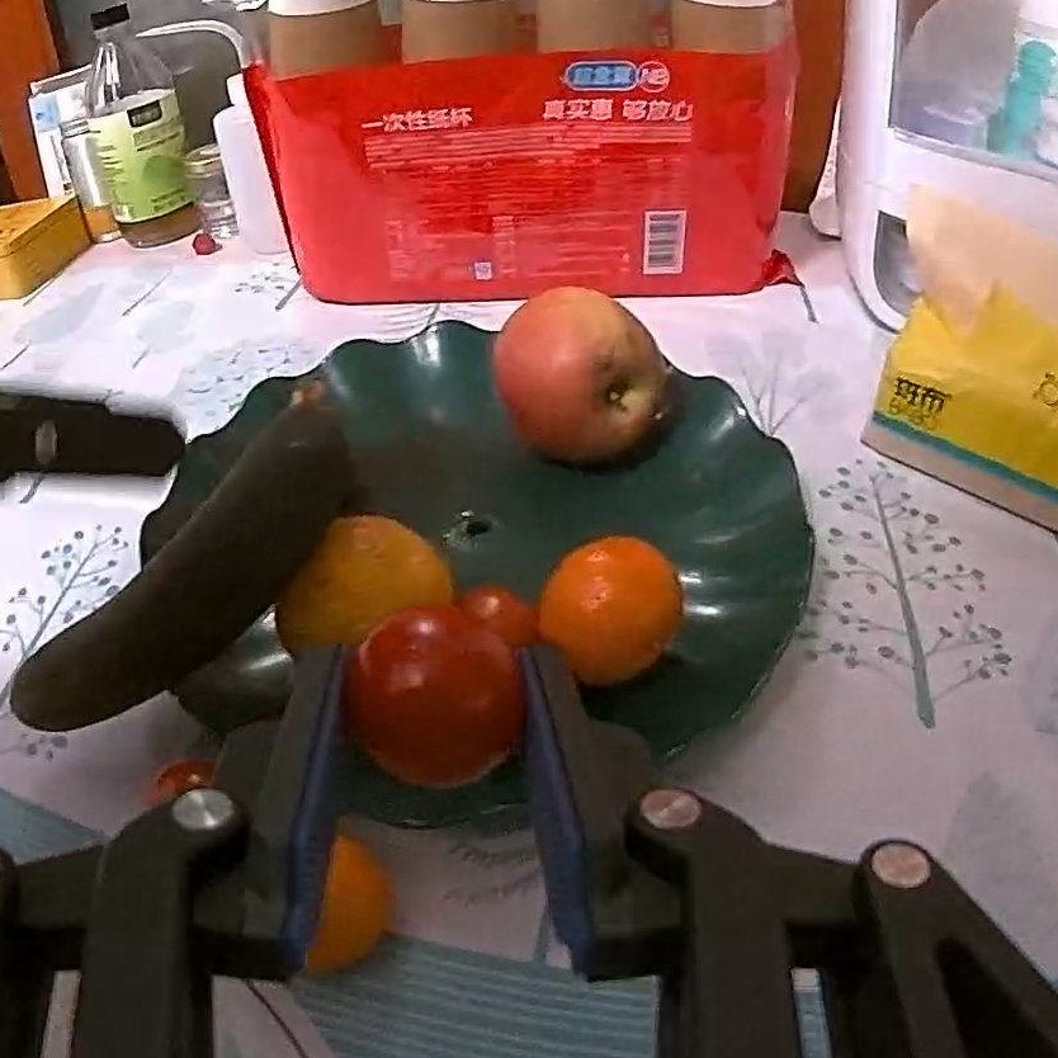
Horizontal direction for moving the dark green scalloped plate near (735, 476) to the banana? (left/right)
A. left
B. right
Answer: A
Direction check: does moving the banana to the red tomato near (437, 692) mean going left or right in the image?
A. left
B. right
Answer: B
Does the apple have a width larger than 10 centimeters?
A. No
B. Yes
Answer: A
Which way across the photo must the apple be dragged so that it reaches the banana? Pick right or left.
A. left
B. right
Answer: A
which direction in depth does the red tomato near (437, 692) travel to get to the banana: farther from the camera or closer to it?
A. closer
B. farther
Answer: B
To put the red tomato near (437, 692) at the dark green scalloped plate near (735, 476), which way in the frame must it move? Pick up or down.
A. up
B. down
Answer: A
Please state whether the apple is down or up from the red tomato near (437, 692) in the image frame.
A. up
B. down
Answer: A
